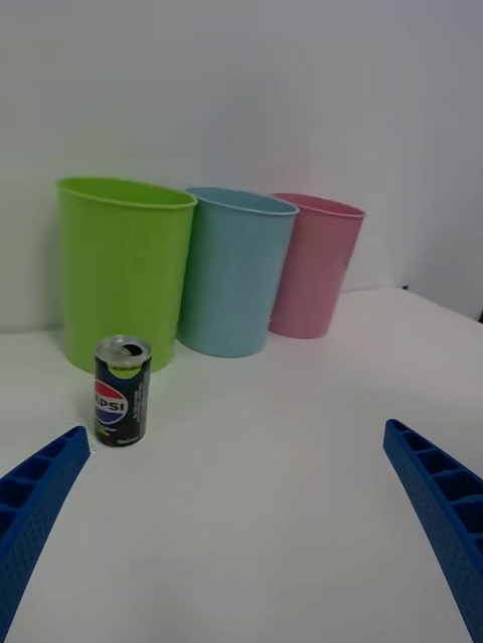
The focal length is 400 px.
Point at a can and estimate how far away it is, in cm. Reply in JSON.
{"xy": [123, 372], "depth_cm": 35.9}
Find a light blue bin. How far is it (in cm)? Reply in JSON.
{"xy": [235, 259], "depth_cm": 52.5}
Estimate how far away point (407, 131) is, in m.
0.801
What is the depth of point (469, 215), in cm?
107.3
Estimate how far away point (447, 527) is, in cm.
9.8
